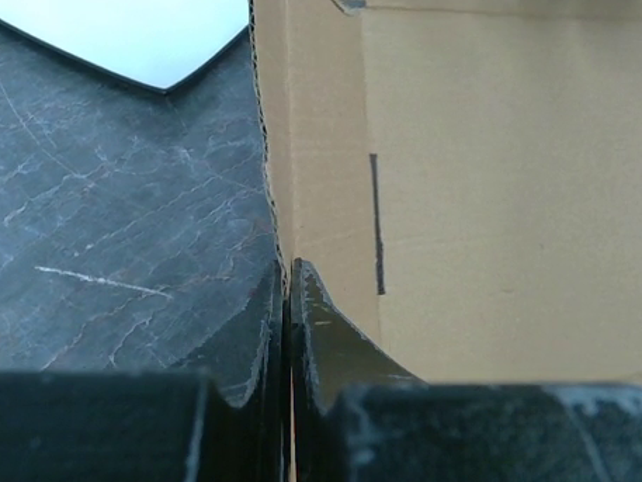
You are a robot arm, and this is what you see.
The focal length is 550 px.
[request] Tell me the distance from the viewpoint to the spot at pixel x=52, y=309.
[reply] About 25.3 centimeters
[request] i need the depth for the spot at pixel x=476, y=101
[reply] About 24.7 centimeters
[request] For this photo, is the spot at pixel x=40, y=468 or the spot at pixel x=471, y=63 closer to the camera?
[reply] The spot at pixel x=40, y=468
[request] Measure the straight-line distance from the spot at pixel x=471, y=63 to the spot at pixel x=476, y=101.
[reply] About 1.7 centimeters
